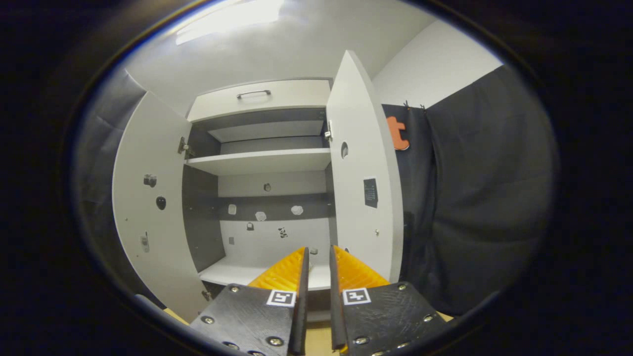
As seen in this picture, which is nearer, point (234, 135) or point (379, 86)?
point (234, 135)

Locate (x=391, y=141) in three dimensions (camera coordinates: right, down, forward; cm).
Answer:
(9.0, -5.6, 17.3)

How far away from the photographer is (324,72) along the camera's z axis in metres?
1.645

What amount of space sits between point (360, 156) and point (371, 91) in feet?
0.390

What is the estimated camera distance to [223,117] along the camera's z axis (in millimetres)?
429

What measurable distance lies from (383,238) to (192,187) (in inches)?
22.92

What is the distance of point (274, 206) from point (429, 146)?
110.2 cm

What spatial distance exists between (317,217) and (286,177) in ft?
0.800

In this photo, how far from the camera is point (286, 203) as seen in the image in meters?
0.677

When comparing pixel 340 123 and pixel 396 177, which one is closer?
pixel 396 177

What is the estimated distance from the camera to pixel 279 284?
3.15 inches

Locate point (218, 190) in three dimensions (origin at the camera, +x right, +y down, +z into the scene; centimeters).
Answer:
(-46.9, 4.5, 64.3)

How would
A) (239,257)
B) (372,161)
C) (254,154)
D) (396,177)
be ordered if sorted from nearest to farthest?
(396,177), (372,161), (254,154), (239,257)

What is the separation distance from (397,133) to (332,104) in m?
0.773

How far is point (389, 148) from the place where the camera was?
170 millimetres

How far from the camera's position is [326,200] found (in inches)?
27.37

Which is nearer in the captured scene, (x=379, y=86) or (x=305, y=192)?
(x=305, y=192)

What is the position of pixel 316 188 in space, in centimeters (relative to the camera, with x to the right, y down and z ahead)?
(-0.7, 3.2, 70.2)

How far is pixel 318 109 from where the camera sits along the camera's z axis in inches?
18.04

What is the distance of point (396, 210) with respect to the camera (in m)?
0.157

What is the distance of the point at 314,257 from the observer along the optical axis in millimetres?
643

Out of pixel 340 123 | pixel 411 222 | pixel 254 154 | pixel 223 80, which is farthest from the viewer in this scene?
pixel 223 80

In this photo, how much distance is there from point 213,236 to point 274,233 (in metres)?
0.275
